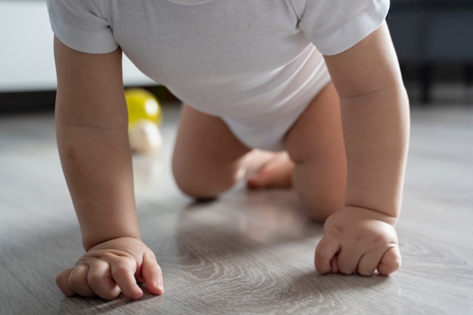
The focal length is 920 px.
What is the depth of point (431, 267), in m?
0.856
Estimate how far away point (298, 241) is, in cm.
94.8
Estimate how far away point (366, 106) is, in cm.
85.2
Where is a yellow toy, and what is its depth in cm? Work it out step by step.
Pixel: (143, 121)
Opposite edges: (138, 88), (148, 152)
Span in the image = √((148 - 138)² + (152 - 88)²) = 65 px
Actual span ≈ 11.5 cm
Depth = focal length × actual span / span in the image = 920 × 11.5 / 65 = 162.8 cm
